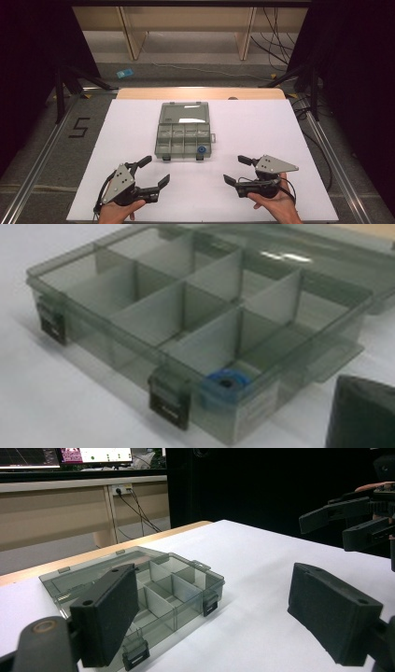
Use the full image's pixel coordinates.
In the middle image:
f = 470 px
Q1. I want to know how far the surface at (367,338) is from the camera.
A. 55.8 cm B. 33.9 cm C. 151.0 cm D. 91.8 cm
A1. B

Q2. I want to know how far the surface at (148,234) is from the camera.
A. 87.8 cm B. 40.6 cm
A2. B

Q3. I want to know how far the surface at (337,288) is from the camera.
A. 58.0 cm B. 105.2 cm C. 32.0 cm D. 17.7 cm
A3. C

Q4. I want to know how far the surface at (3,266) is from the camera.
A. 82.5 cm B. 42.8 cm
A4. B

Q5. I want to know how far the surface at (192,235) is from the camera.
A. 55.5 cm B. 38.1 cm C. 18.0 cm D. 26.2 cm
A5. B

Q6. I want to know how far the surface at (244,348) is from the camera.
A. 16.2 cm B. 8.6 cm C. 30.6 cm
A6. C

